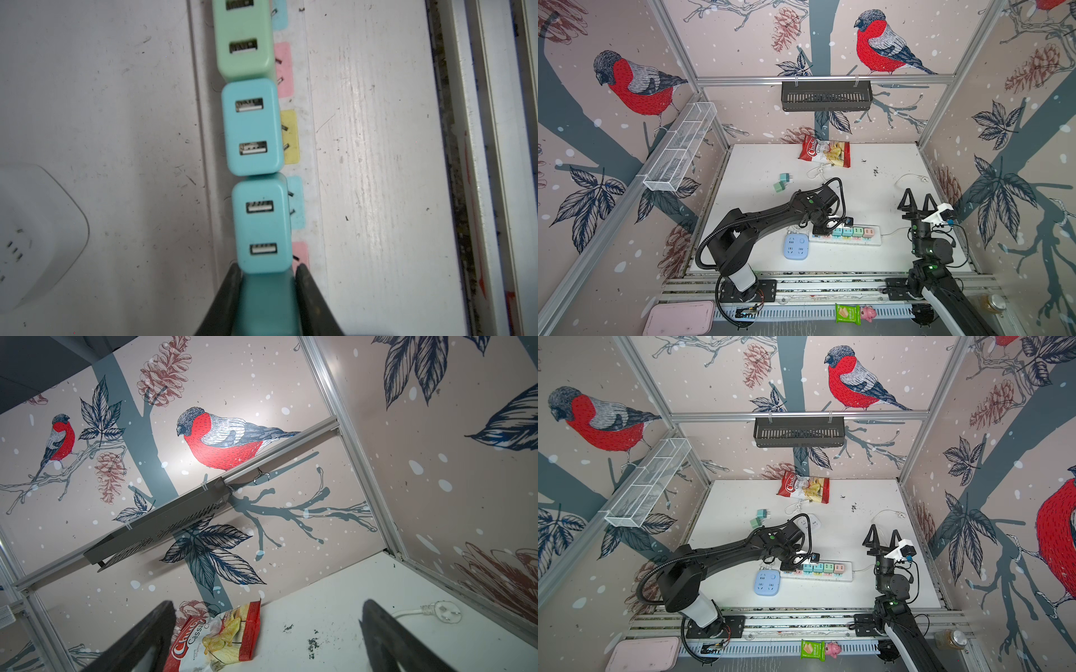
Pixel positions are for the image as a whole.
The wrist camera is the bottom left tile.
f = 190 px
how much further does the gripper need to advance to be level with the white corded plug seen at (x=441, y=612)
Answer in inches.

5.5 in forward.

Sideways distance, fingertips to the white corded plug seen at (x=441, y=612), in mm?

Just about 298 mm to the right.

